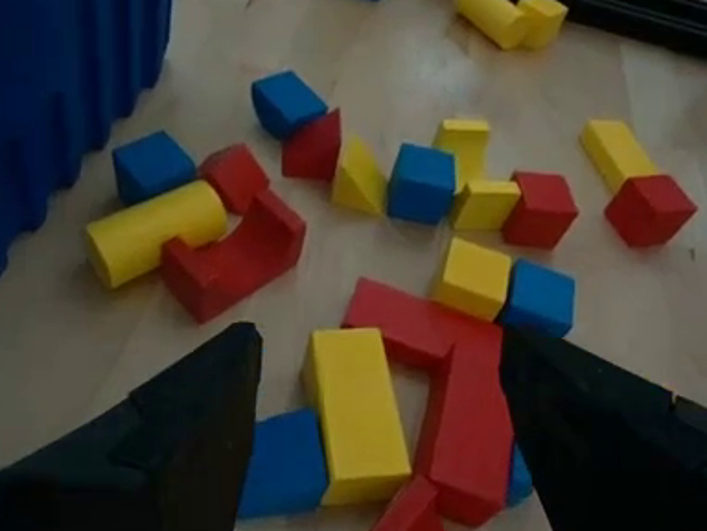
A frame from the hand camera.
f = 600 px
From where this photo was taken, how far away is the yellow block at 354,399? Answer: roughly 23 cm
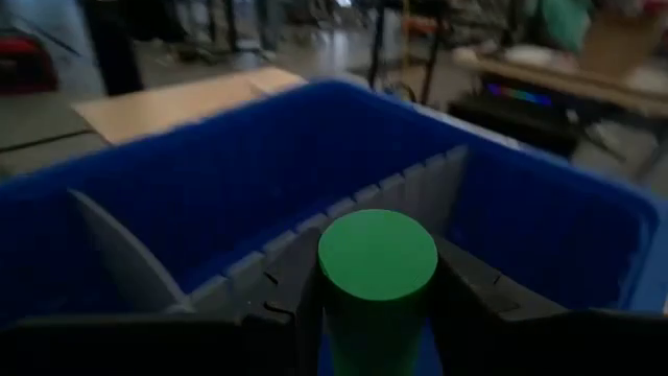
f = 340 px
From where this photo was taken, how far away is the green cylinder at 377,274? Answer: roughly 8 cm
